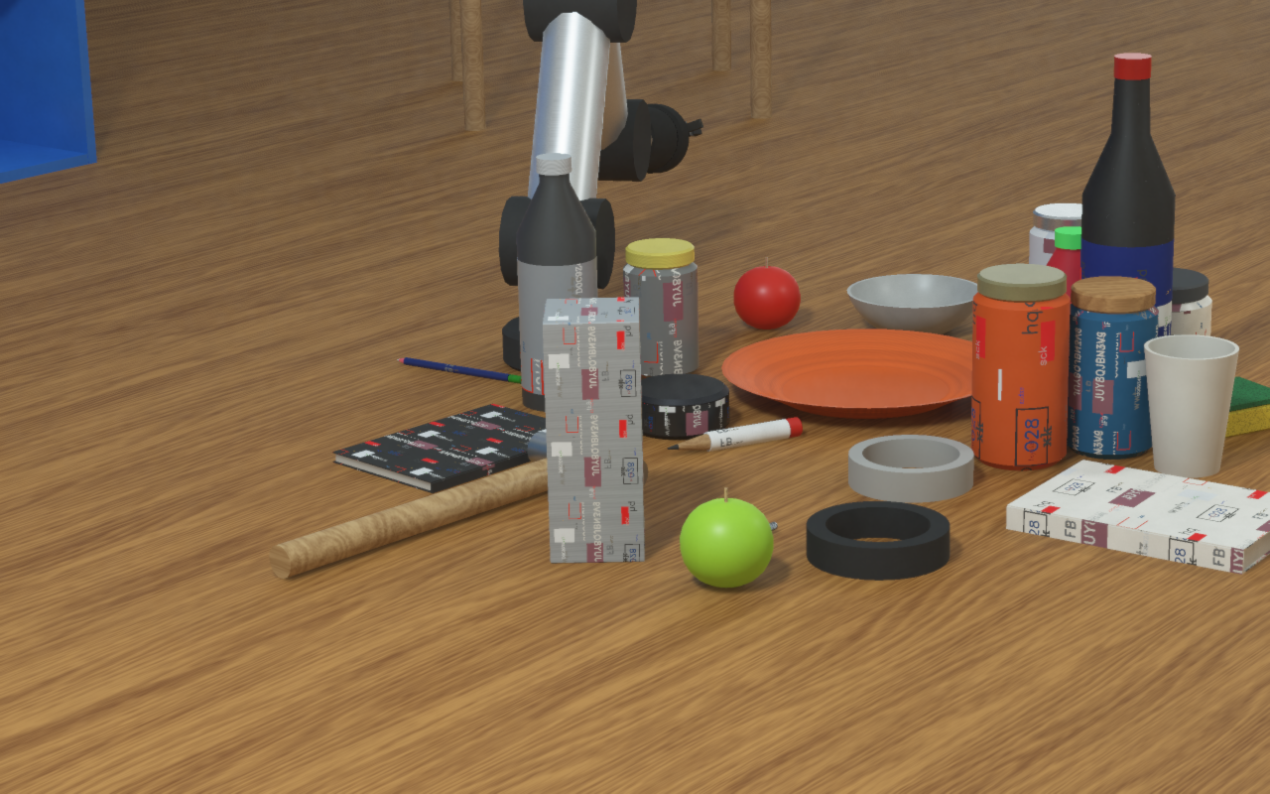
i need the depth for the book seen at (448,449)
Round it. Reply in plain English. Estimated at 220 centimeters.
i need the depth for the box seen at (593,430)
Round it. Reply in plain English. Estimated at 193 centimeters.
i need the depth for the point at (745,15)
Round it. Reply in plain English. Estimated at 445 centimeters.
